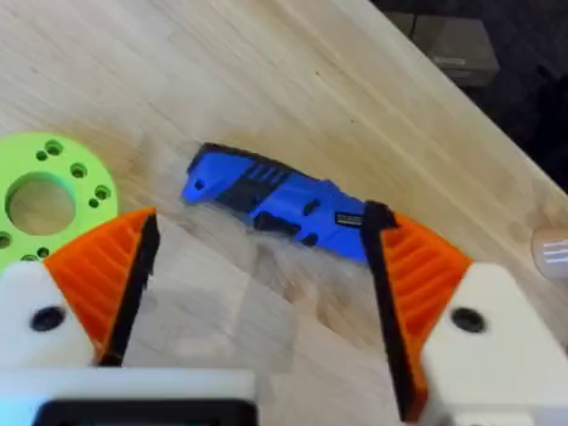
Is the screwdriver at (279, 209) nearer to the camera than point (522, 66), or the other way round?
screwdriver at (279, 209)
